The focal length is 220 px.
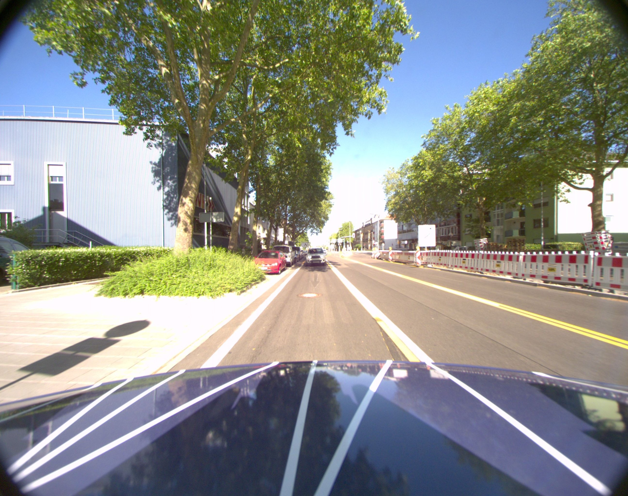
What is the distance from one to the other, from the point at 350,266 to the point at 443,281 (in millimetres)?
9718

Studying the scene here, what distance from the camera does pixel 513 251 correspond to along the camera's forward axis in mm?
23324

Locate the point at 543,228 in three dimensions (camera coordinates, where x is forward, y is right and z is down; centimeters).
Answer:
(2961, 3061, -296)

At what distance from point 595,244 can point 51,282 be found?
3190 centimetres

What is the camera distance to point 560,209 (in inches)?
1093

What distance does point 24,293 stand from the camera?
6.93m

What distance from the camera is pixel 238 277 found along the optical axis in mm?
8161

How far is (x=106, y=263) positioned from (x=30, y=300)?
11.9 feet

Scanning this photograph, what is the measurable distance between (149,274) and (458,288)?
10.8 m

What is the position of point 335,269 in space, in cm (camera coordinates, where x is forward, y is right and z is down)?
(1689, 159, 147)

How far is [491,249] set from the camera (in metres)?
26.6

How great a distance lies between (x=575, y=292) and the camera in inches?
271

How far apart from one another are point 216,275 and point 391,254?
18.3 m

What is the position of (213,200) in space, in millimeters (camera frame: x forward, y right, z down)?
(26151, -12113, -5959)

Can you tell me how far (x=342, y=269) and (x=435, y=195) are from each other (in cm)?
2303

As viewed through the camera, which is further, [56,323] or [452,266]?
[452,266]

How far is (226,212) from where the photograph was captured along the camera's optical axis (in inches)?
1190

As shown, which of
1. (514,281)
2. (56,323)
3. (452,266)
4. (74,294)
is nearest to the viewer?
(56,323)

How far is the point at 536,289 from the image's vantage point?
753 centimetres

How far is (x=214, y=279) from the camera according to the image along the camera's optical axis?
758cm

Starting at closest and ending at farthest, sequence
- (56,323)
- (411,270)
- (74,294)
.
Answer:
(56,323), (74,294), (411,270)

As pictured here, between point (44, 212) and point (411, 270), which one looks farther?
point (44, 212)

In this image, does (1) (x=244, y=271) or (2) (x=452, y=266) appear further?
(2) (x=452, y=266)
